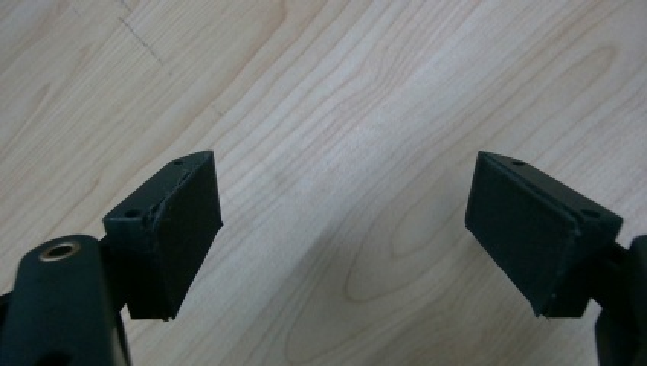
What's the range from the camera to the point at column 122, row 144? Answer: 17 cm
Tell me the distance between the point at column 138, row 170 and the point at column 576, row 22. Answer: 20 cm
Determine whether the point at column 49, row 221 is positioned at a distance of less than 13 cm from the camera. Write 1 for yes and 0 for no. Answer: 0
